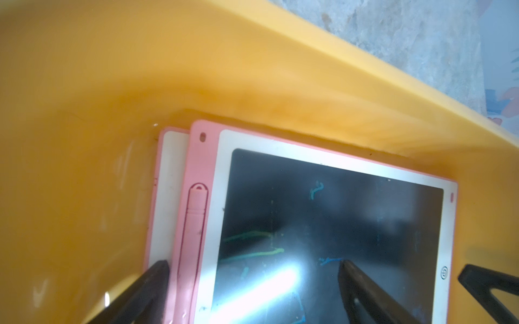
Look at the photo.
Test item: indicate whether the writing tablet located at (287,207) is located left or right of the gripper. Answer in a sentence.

To reach the writing tablet located at (287,207), the hand has to go right.

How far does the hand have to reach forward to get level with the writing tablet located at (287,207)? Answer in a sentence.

In the gripper's forward direction, the gap from the tips to the writing tablet located at (287,207) measures 3.2 centimeters.

